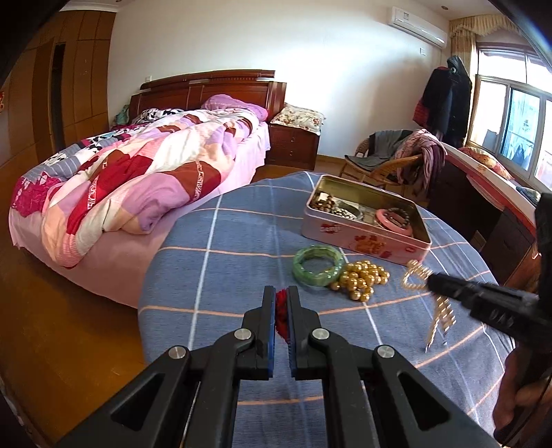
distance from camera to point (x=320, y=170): 222.2 centimeters
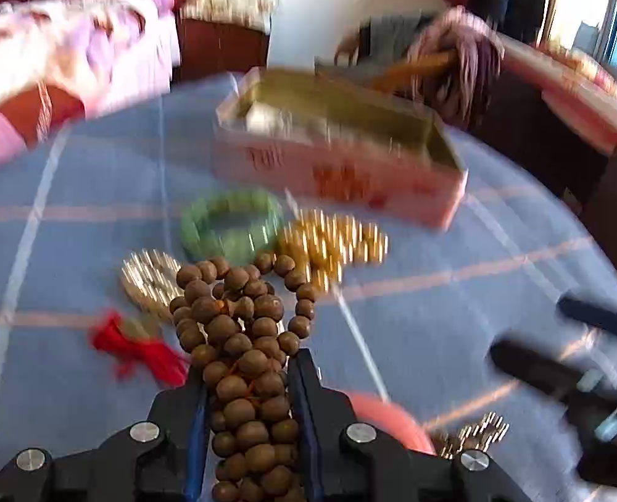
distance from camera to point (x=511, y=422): 17.3 centimeters
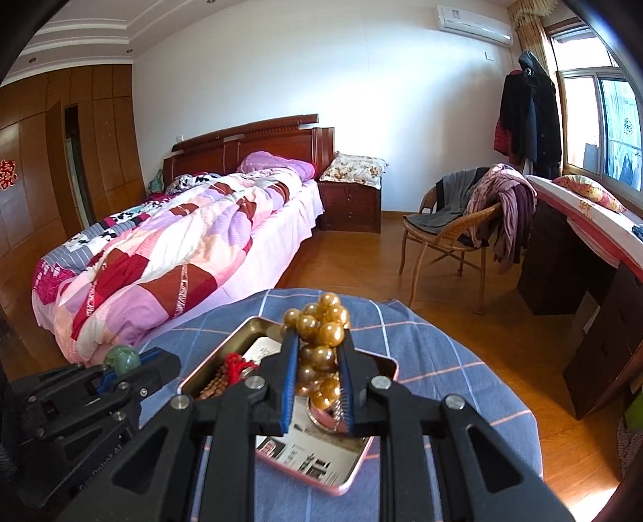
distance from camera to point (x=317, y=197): 197.8 centimeters
